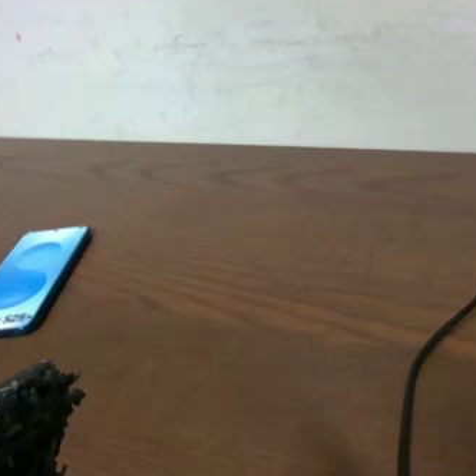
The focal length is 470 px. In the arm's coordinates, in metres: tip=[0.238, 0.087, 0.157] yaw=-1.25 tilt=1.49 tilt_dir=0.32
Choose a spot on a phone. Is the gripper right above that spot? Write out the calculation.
Phone: at (7, 308)
Where the gripper would land: below the image
Gap right in the image ≈ -0.247 m
Gap up in the image ≈ 0.237 m
Image right, in the arm's axes = (cos(yaw), sin(yaw)) = (cos(-1.25), sin(-1.25)) = (0.315, -0.949)
Image up, in the arm's axes = (-sin(yaw), cos(yaw)) = (0.949, 0.315)
Move = gap right × image right + gap up × image up = -0.247 × (0.315, -0.949) + 0.237 × (0.949, 0.315) = (0.147, 0.309) m
Goal = tip + move = (0.238, 0.087) + (0.147, 0.309) = (0.385, 0.396) m
Distance to move = √(0.147² + 0.309²) = 0.342 m
Lined up (within 0.02 m)? 0.342 ≥ 0.02, so no
